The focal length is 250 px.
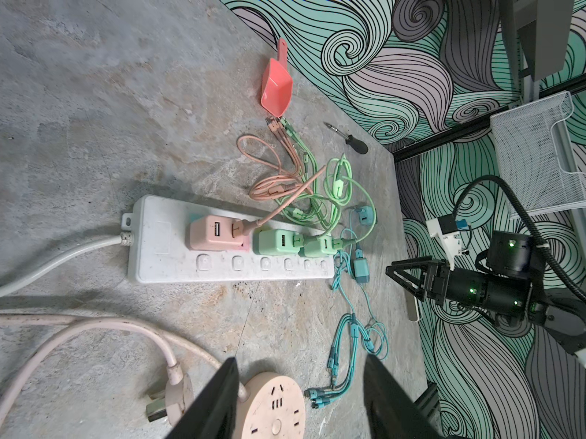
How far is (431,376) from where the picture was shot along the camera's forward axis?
756mm

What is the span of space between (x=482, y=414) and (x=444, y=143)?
76.9 cm

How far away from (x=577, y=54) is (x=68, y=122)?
0.954 metres

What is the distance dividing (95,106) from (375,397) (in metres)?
0.320

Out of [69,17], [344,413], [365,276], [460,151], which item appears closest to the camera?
[69,17]

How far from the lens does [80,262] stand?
21.7 centimetres

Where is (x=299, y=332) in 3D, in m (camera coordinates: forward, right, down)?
(0.379, 0.010, 0.165)

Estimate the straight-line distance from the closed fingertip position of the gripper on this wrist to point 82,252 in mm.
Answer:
209

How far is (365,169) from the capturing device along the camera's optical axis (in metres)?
0.685

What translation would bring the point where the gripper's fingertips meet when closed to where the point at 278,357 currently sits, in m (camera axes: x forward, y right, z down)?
(0.250, -0.023, 0.128)

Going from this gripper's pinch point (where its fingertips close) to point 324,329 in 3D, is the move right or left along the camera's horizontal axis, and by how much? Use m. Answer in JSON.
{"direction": "right", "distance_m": 0.053}

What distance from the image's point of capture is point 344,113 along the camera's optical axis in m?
0.657

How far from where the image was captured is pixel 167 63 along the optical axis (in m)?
0.318

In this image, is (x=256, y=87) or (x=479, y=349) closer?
(x=256, y=87)

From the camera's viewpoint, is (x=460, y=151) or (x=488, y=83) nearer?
(x=488, y=83)

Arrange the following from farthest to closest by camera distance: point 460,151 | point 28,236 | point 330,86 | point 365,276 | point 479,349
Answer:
1. point 460,151
2. point 479,349
3. point 330,86
4. point 365,276
5. point 28,236

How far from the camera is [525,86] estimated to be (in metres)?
0.602

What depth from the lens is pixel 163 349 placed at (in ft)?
0.720

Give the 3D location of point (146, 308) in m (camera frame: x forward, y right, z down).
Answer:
(0.244, -0.142, 0.081)

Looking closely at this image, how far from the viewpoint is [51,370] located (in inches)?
7.54

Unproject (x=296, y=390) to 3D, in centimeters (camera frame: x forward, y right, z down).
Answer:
(31.6, 0.5, 20.8)

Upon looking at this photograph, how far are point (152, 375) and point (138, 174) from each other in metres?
0.186

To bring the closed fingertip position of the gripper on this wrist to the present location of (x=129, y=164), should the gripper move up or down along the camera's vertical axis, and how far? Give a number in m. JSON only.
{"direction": "up", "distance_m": 0.106}

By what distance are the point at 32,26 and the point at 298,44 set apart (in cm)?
41.4

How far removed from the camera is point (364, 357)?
1.616 feet

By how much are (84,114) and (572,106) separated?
0.921 m

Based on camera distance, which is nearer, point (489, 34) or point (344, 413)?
point (344, 413)
